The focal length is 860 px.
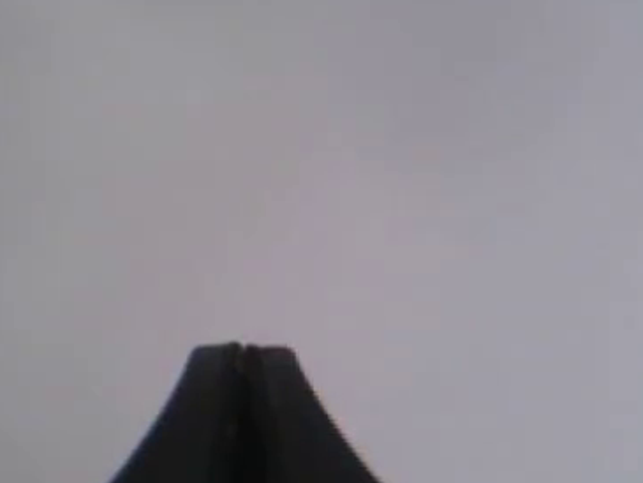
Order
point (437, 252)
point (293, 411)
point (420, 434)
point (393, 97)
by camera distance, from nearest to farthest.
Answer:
point (293, 411) < point (393, 97) < point (437, 252) < point (420, 434)

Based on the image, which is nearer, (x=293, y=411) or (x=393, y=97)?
(x=293, y=411)

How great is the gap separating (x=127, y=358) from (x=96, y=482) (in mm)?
102

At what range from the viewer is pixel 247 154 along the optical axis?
0.54 metres

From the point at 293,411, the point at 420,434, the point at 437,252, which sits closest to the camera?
the point at 293,411

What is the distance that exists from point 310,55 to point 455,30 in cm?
8.7

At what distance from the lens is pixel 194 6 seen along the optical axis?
0.51 metres

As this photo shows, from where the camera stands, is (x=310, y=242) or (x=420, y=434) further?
(x=420, y=434)

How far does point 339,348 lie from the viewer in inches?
23.32

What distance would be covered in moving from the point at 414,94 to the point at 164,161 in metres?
0.16

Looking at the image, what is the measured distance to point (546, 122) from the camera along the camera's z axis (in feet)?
1.79

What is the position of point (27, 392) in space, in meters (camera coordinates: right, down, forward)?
(-0.205, 0.105, 0.598)

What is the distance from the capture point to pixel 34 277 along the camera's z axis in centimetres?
56.8

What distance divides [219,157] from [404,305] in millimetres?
156

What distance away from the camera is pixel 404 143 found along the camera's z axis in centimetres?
54.6

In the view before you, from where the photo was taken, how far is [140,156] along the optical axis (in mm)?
542

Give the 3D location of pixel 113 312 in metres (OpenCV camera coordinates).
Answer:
(-0.140, 0.048, 0.578)

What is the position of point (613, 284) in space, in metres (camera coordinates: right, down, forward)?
(0.185, 0.026, 0.581)

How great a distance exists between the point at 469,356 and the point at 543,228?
99 mm

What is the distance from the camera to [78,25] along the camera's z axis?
51.4 centimetres

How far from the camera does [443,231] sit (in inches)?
22.27

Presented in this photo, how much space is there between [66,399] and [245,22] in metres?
0.29

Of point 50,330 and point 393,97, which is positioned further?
point 50,330
